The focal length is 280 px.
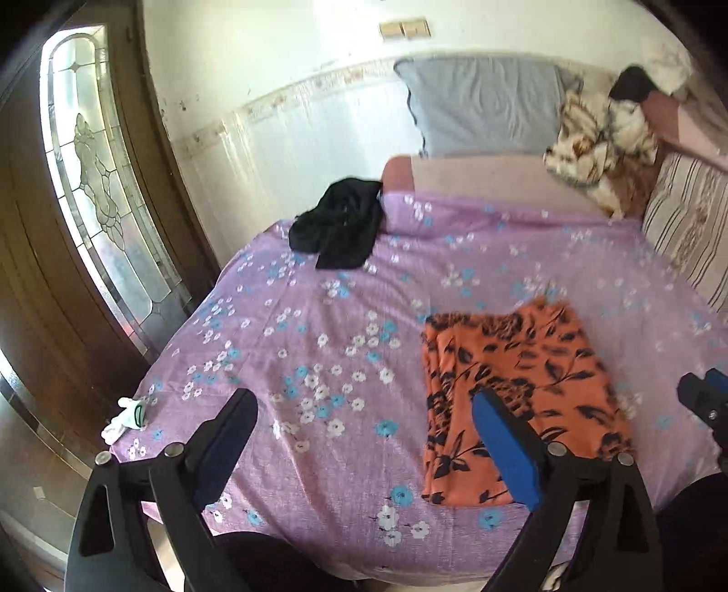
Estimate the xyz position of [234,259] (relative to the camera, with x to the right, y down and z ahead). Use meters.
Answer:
(-0.436, -0.180, 0.868)

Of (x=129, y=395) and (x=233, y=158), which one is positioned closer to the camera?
(x=129, y=395)

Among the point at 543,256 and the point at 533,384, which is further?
the point at 543,256

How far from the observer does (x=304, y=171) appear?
3.222ft

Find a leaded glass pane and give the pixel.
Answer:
[91, 182]

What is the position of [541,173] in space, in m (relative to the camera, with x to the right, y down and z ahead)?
(0.513, -0.401, 0.609)

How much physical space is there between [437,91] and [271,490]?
1.021m

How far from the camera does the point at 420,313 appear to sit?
0.478 meters

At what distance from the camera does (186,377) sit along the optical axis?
459 mm

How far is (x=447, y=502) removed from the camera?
18.9cm

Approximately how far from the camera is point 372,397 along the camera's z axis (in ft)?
1.168

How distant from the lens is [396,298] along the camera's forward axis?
1.737ft

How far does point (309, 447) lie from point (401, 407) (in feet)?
0.408

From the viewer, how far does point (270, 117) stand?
0.844 meters

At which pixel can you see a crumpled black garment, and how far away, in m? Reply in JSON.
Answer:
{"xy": [341, 223], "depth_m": 0.731}

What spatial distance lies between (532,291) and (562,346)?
0.670 ft

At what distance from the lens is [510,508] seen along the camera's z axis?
199mm

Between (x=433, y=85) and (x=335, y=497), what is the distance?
1006 mm

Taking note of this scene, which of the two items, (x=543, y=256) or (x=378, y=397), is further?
(x=543, y=256)
